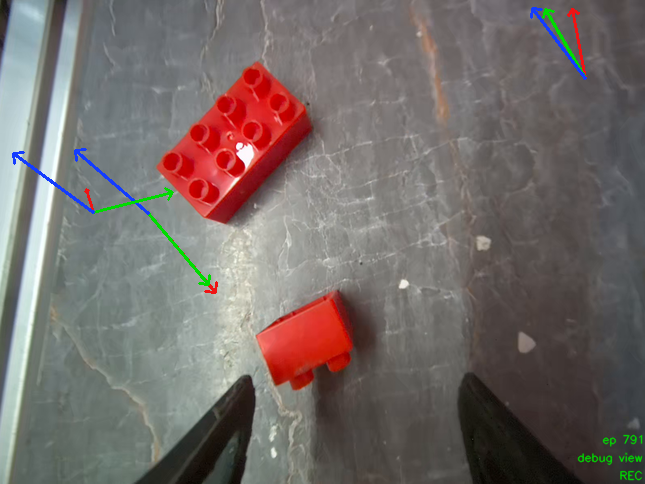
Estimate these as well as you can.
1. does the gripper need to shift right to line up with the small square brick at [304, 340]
no
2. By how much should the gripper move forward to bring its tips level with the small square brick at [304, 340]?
1.3 centimeters
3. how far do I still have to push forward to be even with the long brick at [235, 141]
6.4 centimeters
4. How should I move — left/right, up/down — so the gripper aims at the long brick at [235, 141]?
5.0 centimeters to the left, then 6.8 centimeters up
